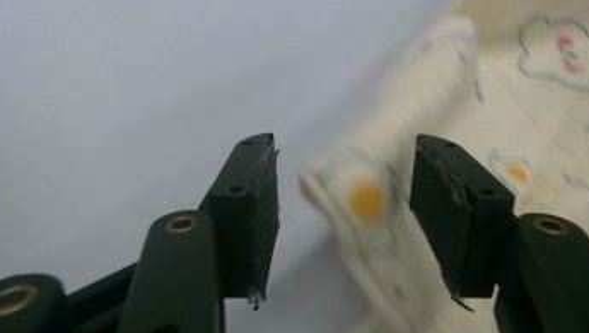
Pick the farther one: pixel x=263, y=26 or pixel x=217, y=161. pixel x=263, y=26
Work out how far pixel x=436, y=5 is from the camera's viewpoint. 21.8 centimeters
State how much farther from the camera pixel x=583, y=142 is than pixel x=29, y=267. 3.0 centimeters
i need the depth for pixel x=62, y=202 15.4 centimeters
